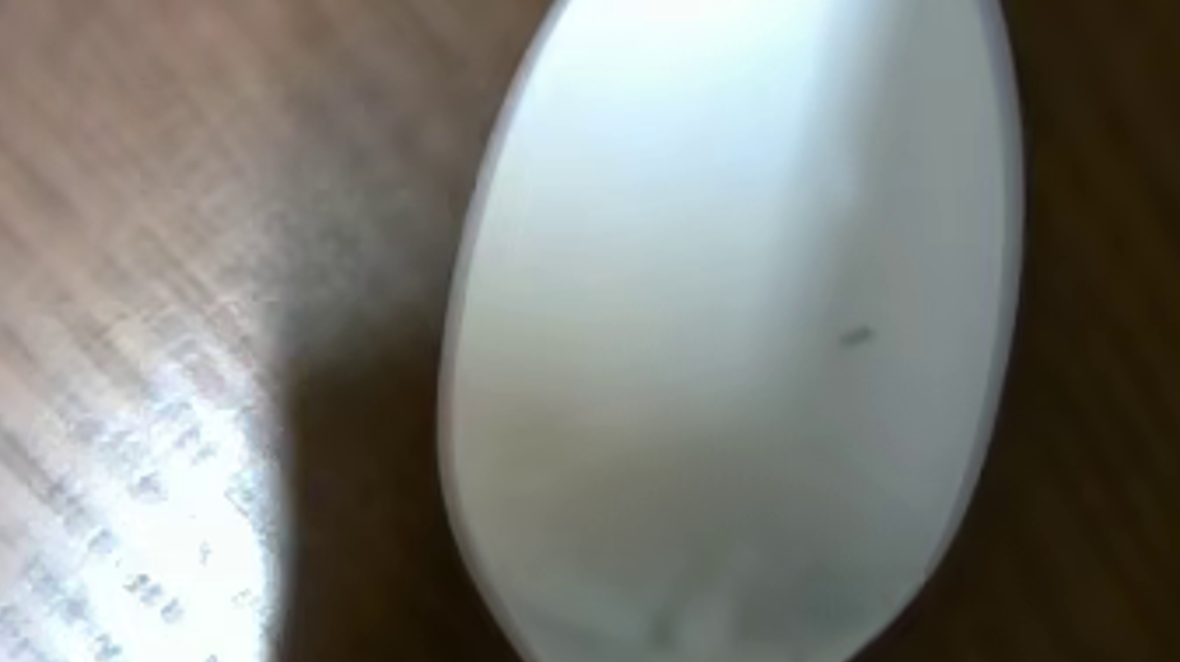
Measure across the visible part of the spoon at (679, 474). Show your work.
Physical size: about 3.9 cm
Edge pixels: (446, 438), (958, 519)
Size in pixels = sqrt((958 - 446)^2 + (519 - 438)^2) = 518 px
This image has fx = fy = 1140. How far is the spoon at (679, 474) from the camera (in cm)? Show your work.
Distance = focal length * physical size / size in pixels = 1140 * 3.9 / 518 = 8.6 cm
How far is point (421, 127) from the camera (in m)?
0.078
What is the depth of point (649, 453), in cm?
8.4
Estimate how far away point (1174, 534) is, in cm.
8.8
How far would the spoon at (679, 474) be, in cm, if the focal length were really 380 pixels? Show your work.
Distance = focal length * physical size / size in pixels = 380 * 3.9 / 518 = 2.9 cm
